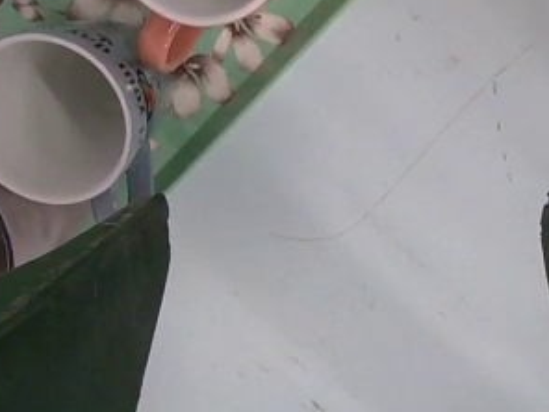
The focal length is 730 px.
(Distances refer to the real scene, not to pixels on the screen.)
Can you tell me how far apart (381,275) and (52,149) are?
175mm

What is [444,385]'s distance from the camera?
0.401 meters

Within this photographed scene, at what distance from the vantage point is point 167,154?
0.382 m

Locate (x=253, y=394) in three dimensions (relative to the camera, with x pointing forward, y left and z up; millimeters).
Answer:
(430, 11, -106)

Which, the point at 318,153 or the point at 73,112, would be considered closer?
the point at 73,112

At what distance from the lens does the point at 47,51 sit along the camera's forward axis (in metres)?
0.301

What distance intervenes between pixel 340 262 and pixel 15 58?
0.614 ft

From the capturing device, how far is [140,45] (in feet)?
0.943

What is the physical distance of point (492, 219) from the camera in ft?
1.178

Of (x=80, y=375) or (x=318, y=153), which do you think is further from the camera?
(x=318, y=153)

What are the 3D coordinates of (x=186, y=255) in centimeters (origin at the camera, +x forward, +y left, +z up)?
(40.5, 4.6, -2.5)

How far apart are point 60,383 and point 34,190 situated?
0.698ft

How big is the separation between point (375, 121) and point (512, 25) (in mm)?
81

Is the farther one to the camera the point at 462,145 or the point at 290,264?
the point at 290,264

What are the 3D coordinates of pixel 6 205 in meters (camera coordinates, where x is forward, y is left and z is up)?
(0.311, 0.108, 0.001)

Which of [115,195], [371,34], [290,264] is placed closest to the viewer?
[115,195]

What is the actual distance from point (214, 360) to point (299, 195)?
0.114 m

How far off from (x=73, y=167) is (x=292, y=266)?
0.136 metres

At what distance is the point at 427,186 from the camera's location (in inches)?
14.17

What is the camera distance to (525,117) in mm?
336

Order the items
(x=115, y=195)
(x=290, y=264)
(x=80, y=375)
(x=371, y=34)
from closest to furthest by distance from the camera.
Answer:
(x=80, y=375) → (x=115, y=195) → (x=371, y=34) → (x=290, y=264)

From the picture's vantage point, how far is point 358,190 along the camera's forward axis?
1.211 ft

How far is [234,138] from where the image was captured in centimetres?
37.3
